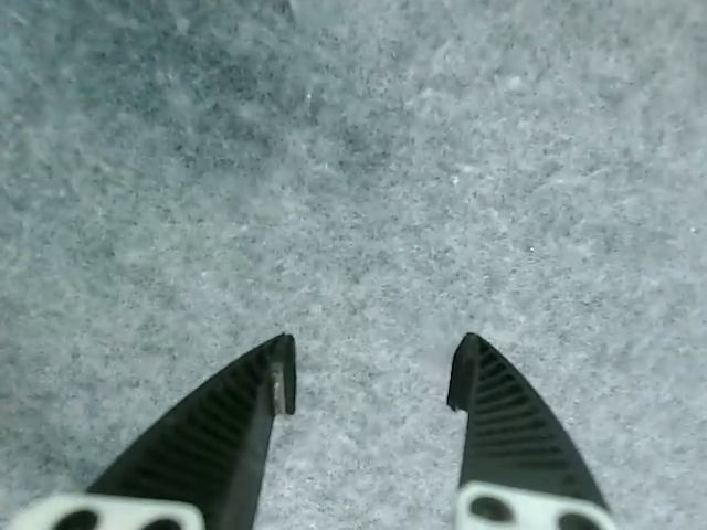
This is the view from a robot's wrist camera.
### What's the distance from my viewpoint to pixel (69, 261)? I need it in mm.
171

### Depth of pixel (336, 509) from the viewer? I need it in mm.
198

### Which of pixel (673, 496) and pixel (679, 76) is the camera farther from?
pixel (673, 496)

